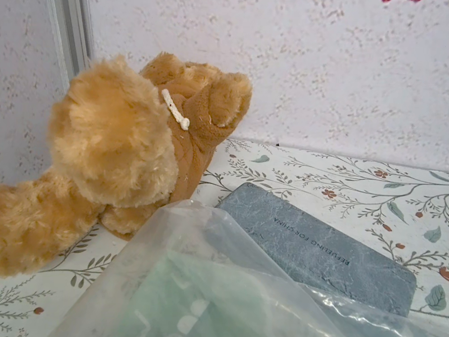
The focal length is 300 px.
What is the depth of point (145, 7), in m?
0.393
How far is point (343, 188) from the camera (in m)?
0.352
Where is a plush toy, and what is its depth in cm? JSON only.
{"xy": [135, 129], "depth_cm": 14.0}
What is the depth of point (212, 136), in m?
0.257
